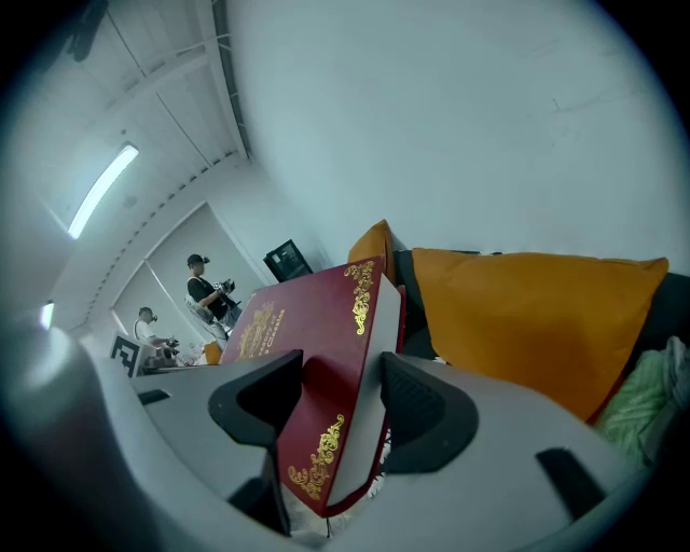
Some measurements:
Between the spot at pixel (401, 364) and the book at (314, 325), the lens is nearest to the spot at pixel (401, 364).
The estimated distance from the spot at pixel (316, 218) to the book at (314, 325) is 1.611 m.
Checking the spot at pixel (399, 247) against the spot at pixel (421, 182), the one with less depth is the spot at pixel (421, 182).
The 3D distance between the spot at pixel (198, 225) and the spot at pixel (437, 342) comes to 3.338 m.
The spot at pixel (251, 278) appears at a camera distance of 2.537 m.
